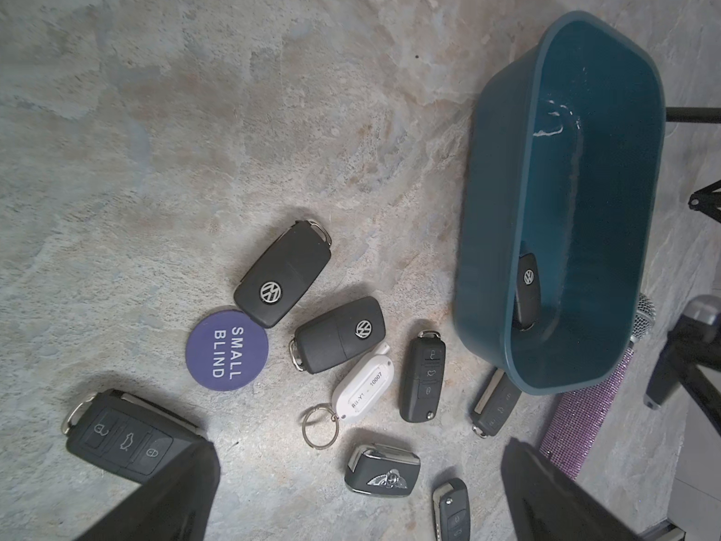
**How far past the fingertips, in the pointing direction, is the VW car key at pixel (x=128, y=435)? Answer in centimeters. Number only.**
4.6

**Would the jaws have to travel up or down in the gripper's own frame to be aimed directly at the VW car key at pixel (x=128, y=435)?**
down

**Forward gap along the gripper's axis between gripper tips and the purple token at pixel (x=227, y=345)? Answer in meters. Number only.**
0.088

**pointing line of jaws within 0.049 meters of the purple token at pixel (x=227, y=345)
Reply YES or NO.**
NO.

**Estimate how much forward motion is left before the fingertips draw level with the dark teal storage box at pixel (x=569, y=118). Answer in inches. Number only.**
10.6

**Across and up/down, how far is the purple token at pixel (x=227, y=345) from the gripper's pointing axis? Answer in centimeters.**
left by 8.1, then down by 3.2

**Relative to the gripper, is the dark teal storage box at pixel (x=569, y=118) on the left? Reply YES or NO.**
NO.

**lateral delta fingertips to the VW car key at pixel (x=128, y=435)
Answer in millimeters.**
left by 120

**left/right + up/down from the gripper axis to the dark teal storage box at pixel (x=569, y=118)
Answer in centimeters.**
right by 20.1, then up by 8.1

